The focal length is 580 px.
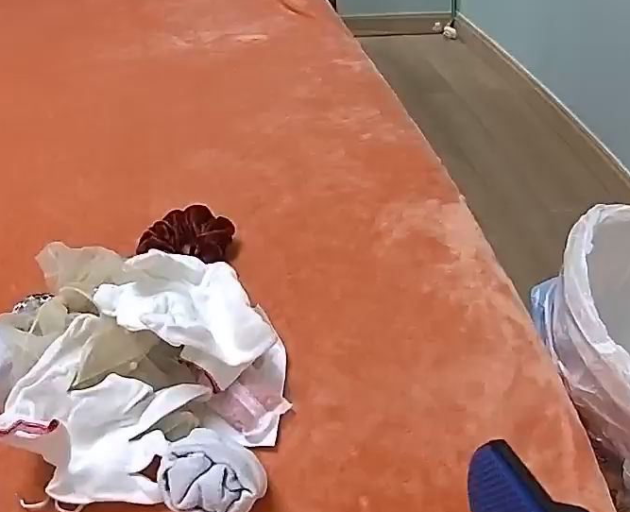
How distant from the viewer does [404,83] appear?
5.863 ft

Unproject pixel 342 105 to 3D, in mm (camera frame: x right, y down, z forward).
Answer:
(35, -178, 677)

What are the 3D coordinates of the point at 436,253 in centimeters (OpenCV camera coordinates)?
(10.4, -0.2, 48.8)

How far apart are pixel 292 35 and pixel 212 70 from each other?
0.162 meters

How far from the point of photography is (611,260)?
0.516 meters

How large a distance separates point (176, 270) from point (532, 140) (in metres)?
1.429

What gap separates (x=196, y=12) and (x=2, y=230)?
589mm

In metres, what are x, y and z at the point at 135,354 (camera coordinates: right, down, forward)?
(-0.112, 0.062, 0.349)

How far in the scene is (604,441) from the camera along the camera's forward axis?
1.271 ft

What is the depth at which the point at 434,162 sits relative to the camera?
23.98 inches

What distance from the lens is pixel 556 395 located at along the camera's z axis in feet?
1.279

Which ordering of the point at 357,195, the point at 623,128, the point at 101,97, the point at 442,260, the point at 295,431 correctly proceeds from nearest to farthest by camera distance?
the point at 295,431 → the point at 442,260 → the point at 357,195 → the point at 101,97 → the point at 623,128

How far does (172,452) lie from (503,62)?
6.159 feet

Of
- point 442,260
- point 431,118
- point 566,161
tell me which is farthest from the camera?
point 431,118

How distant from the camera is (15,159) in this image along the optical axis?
607 mm

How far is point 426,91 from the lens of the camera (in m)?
1.761

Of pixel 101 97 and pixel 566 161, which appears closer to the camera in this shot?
pixel 101 97

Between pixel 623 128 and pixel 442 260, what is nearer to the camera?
pixel 442 260

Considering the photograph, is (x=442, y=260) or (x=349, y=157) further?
(x=349, y=157)

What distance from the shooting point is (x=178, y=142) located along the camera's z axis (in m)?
0.619

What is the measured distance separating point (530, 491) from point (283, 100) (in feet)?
2.095

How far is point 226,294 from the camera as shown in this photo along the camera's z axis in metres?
0.370

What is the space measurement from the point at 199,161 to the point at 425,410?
1.161ft
